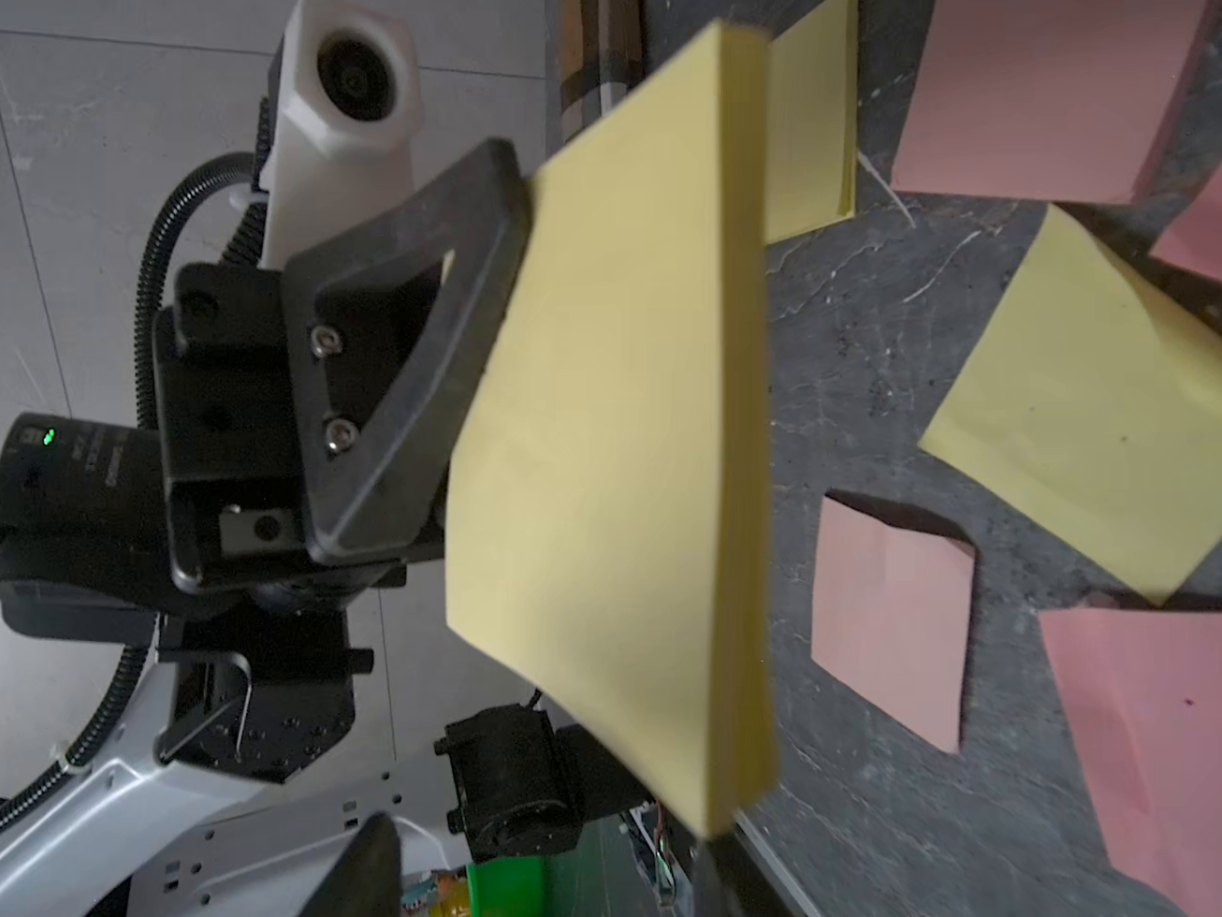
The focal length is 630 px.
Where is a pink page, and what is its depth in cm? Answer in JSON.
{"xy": [1075, 9], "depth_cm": 17.0}
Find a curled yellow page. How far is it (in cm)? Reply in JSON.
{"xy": [1106, 411], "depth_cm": 17.2}
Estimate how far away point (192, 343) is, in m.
0.142
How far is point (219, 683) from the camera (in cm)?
22.7
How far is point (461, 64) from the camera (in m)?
0.572
